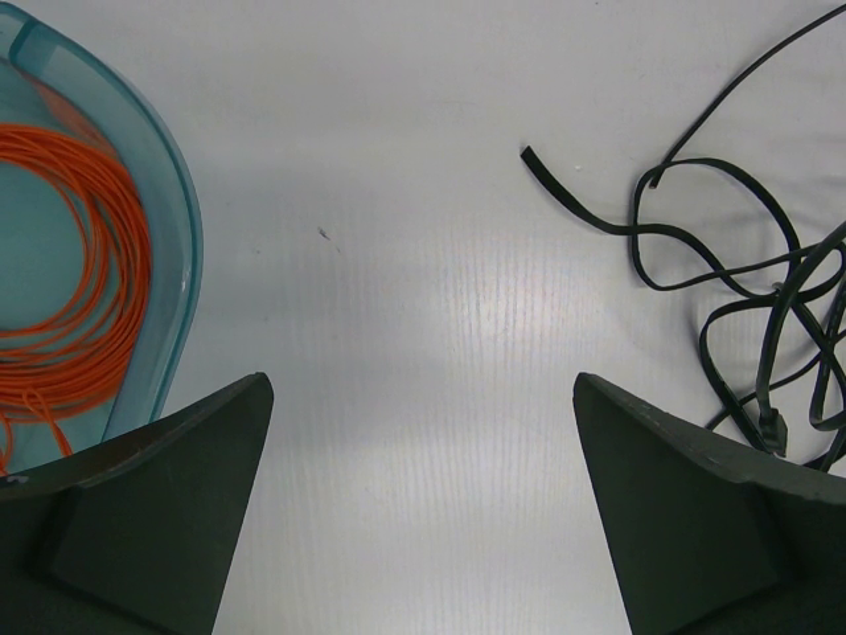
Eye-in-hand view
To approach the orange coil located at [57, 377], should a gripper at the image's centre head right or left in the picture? Left
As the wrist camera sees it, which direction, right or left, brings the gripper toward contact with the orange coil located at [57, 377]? Left
